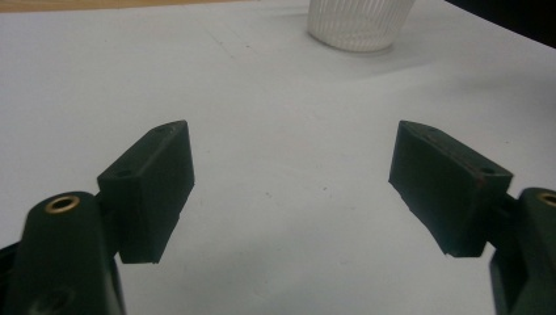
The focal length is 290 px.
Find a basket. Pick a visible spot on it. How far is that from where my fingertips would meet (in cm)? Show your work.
Where the fingertips would meet: at (290, 145), depth ~ 10.8 cm
Basket: at (357, 25), depth ~ 32.7 cm
Forward = object depth - fingertip depth = 32.7 - 10.8 = 21.9 cm
Right of the fingertips ~ 8.6 cm
Down from the fingertips ~ -14.8 cm
Total distance = sqrt(forward**2 + right**2 + down**2) = sqrt(21.9**2 + 8.6**2 + (-14.8)**2) = 27.8 cm
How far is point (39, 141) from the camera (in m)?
0.19
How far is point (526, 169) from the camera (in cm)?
24.6
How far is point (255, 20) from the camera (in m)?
0.38
